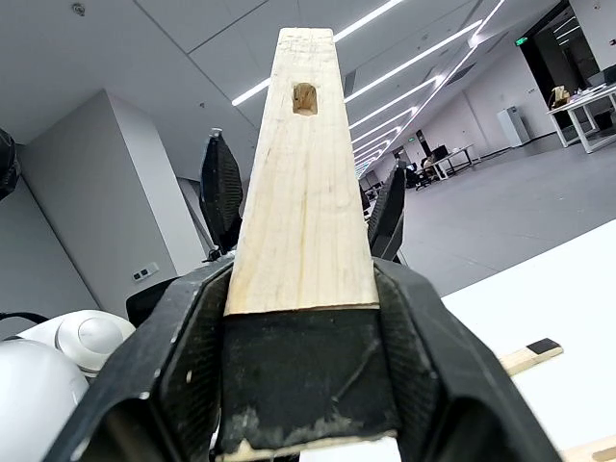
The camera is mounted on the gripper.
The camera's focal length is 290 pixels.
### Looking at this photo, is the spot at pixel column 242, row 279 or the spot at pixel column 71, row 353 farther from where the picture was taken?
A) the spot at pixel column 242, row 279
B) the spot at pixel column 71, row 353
B

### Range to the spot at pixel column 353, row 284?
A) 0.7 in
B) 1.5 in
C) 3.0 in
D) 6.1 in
C

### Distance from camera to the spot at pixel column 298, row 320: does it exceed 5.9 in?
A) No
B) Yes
A

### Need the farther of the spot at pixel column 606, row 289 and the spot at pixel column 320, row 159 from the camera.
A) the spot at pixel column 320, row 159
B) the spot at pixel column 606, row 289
B

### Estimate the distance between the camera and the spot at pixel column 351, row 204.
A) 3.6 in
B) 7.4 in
A

